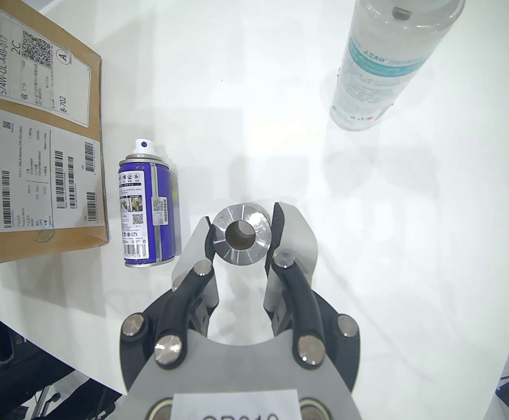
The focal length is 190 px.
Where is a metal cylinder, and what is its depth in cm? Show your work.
Pixel: (258, 225)
Edge pixels: (240, 204), (244, 265)
Size in pixels = sqrt((244 - 240)^2 + (265 - 204)^2) = 61 px
Actual size: about 3.7 cm
Distance = focal length * actual size / size in pixels = 190 * 3.7 / 61 = 11.5 cm
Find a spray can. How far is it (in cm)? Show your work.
Pixel: (148, 206)
Edge pixels: (142, 139), (150, 265)
Size in pixels = sqrt((150 - 142)^2 + (265 - 139)^2) = 126 px
Actual size: about 11.7 cm
Distance = focal length * actual size / size in pixels = 190 * 11.7 / 126 = 17.6 cm
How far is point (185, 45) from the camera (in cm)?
19.0
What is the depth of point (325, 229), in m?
0.162
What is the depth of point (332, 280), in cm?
16.2
